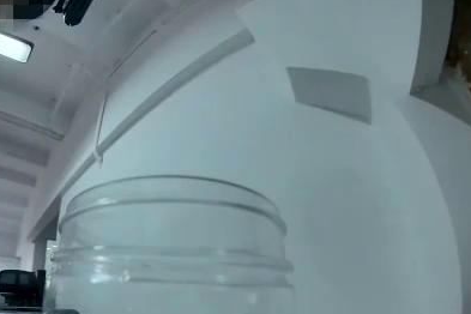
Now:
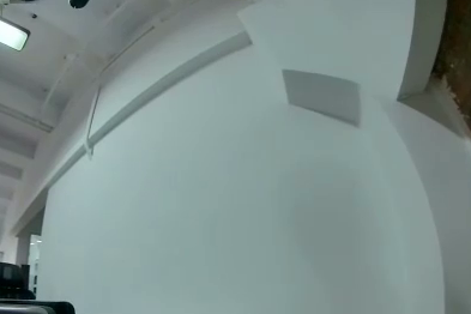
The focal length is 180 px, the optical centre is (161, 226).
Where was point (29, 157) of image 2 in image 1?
[42, 165]
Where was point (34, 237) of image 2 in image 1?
[50, 243]
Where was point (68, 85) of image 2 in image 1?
[76, 93]
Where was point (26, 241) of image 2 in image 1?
[43, 246]
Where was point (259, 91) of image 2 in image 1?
[265, 90]
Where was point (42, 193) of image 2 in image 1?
[56, 200]
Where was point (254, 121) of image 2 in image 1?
[261, 122]
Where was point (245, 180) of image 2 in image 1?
[253, 184]
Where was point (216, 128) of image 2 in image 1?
[222, 131]
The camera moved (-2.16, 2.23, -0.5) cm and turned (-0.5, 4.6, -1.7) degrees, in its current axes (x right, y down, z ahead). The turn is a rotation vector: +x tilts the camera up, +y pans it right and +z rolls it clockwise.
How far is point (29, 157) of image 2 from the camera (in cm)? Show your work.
Match in image 1: (42, 165)
Lens distortion: too large to triangulate
Estimated depth ~ 322.4 cm
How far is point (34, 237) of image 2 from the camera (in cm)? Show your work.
Match in image 1: (50, 243)
Lens distortion: too large to triangulate
Estimated depth ~ 449.8 cm
